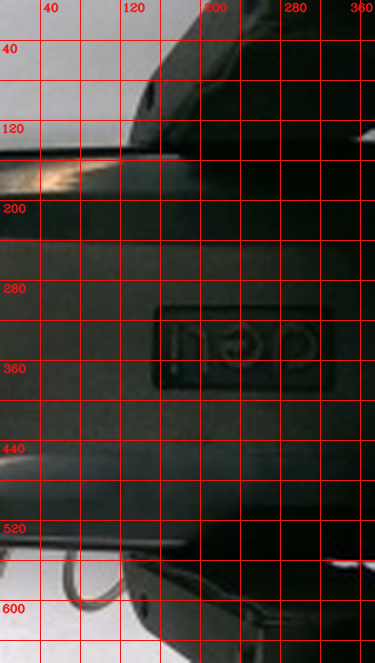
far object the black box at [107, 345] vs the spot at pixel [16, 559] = the spot at pixel [16, 559]
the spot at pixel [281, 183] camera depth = 8.1 cm
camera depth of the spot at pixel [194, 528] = 7.7 cm
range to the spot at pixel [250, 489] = 7.7 cm
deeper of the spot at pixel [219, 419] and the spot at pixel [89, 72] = the spot at pixel [89, 72]
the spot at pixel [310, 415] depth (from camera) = 7.8 cm
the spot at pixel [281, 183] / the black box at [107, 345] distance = 2.4 cm
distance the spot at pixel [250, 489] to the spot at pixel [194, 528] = 0.7 cm
